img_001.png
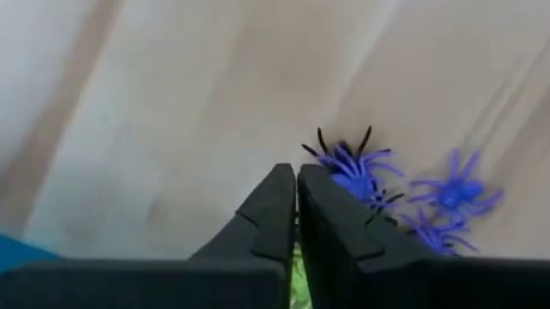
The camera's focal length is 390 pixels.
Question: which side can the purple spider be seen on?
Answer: Right.

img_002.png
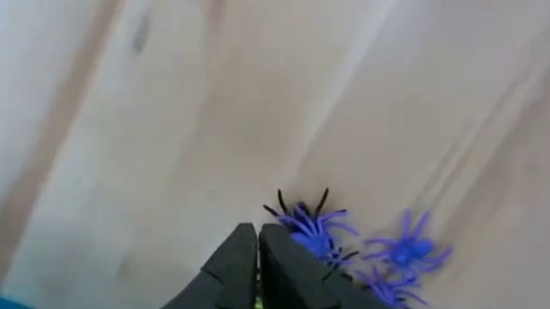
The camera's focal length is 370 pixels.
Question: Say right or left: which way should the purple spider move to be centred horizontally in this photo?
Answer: Left.

